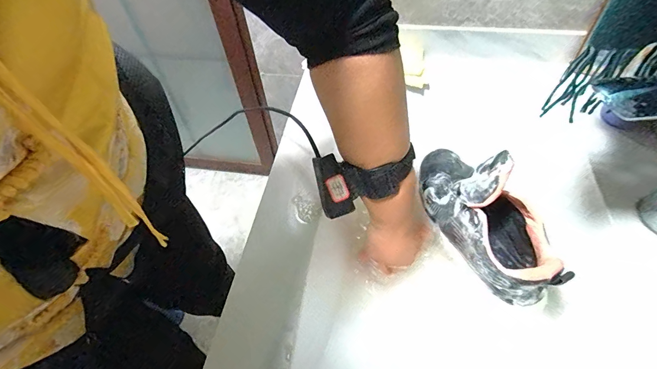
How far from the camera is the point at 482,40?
55.3 cm

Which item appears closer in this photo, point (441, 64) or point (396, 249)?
point (396, 249)

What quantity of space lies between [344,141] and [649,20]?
0.418 meters

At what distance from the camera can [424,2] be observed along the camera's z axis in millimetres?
529

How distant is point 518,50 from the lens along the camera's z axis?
54.5cm

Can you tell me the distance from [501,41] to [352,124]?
1.214ft

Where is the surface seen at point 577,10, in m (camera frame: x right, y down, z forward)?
(0.364, -0.254, 0.504)

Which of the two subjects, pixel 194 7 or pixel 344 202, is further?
pixel 194 7

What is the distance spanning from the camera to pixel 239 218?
1.399 m

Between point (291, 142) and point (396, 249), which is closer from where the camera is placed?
point (396, 249)

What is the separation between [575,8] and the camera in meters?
0.502

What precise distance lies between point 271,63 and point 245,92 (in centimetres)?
52.3

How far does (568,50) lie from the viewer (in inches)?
21.09

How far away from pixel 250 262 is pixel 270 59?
0.418 m

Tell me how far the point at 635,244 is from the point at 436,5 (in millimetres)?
410

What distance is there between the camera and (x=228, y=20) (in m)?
0.937

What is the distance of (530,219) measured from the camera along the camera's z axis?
0.428 meters

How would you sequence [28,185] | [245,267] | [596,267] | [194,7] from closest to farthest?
[28,185] → [245,267] → [596,267] → [194,7]

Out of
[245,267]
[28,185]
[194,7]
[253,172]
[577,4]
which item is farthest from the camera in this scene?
[253,172]

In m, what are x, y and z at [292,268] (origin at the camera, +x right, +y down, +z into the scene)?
(-0.038, 0.090, 0.369)

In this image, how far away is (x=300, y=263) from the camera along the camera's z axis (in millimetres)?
371

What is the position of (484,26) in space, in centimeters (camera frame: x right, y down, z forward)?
(24.4, -24.8, 53.9)

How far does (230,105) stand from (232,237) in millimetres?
504
